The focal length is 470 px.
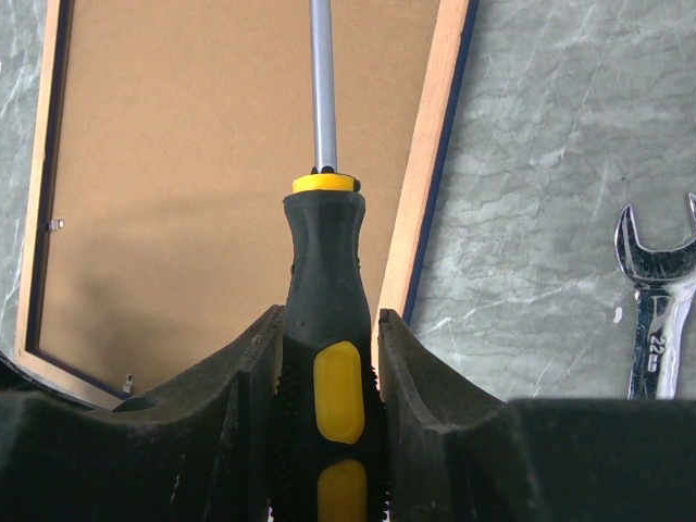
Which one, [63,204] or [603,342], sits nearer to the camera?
[603,342]

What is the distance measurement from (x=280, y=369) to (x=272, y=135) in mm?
207

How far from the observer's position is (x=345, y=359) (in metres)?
0.114

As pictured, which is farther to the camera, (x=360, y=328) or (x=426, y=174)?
(x=426, y=174)

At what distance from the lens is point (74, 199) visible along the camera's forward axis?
1.267ft

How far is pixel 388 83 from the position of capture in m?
0.265

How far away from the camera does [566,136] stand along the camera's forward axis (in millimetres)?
234

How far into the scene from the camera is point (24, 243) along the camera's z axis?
40.8 centimetres

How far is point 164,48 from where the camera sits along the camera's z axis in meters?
0.335

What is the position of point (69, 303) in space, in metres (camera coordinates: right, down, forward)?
(-0.234, 0.036, 0.395)

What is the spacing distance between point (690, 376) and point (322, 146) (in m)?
0.206

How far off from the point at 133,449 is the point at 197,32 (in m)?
0.337

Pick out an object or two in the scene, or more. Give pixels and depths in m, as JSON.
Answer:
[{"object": "screwdriver", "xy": [326, 250], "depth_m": 0.121}, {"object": "wrench", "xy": [666, 283], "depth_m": 0.212}]

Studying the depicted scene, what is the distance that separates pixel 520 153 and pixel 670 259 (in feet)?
0.281

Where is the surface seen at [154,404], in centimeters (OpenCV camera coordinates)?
(-3.0, 2.2, 7.4)

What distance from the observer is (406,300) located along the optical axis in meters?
0.268

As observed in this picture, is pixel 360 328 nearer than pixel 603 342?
Yes

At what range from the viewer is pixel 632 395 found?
8.85 inches
